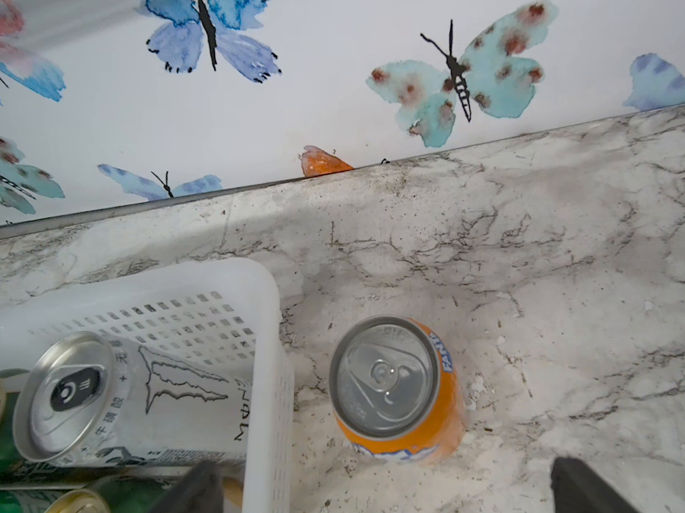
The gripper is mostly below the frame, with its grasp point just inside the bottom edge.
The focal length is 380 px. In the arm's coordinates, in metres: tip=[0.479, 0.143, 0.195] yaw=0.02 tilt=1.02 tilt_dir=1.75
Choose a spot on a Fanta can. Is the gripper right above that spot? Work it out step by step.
Fanta can: pixel (396, 389)
Going straight down, the gripper lands at: (450, 500)
Error right in the image ≈ -0.009 m
Error up in the image ≈ 0.039 m
Image right, in the arm's axes = (cos(yaw), sin(yaw)) = (cos(0.02), sin(0.02)) = (1.000, 0.020)
Image up, in the arm's axes = (-sin(yaw), cos(yaw)) = (-0.020, 1.000)
Move = error right * image right + error up * image up = -0.009 * (1.000, 0.020) + 0.039 * (-0.020, 1.000) = (-0.010, 0.039) m
New position = tip + move = (0.479, 0.143) + (-0.010, 0.039) = (0.469, 0.182) m
Distance to move = sqrt((-0.010)^2 + 0.039^2) = 0.040 m
Lined up (within 0.02 m)? 0.040 >= 0.02, so no
